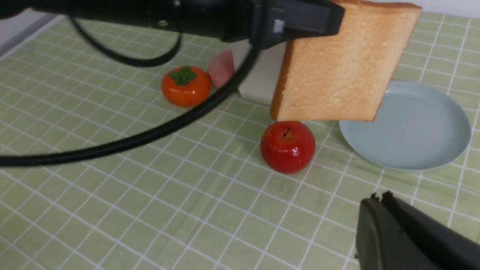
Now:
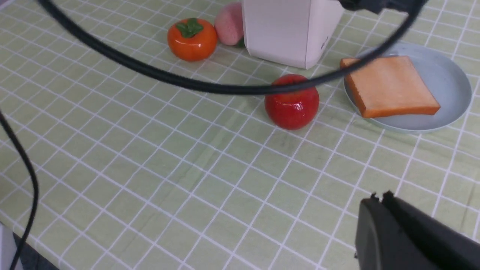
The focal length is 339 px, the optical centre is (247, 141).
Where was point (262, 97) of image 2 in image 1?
[258, 141]
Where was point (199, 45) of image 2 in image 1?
[193, 92]
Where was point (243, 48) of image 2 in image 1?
[237, 93]
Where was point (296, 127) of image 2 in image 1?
[293, 170]
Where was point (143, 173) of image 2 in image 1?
[138, 226]
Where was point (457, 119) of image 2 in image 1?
[458, 156]
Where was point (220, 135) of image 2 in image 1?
[216, 182]
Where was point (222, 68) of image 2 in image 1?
[217, 112]
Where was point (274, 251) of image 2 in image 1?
out of view
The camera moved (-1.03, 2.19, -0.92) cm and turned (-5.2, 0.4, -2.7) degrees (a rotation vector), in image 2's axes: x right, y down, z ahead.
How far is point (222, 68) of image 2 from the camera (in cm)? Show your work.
Same point in image 1: (217, 112)
Lens distortion: small
Without the rotation = (217, 112) rotated by (5.2, -0.4, 2.7) degrees = (216, 79)
Shift in y = 79 - 68 = 11 px
Pixels from centre = 79 - 141 = -62 px
Depth = (focal length * move down - pixels from centre * move ahead) / shift = (339 * 2.19 - (-62) * (-0.92)) / 11 = (742.41 - 57.04) / 11 = 685.37 / 11 = 62.3 cm
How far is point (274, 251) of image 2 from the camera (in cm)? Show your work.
Same point in image 1: out of view, so can't triangulate
Depth by eye: about 42.4 cm
